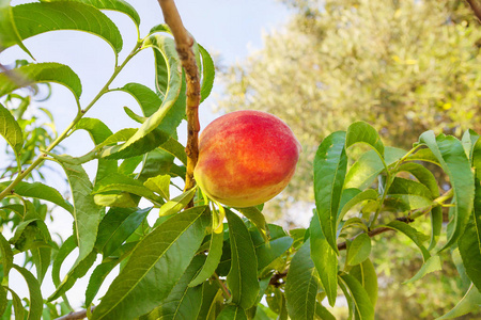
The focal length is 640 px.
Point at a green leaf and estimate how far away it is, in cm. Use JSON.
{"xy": [166, 106], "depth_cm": 35.9}
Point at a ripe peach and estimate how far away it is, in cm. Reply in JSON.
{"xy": [246, 158], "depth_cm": 43.0}
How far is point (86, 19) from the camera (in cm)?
41.5
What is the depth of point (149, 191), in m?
0.445
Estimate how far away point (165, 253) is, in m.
0.405
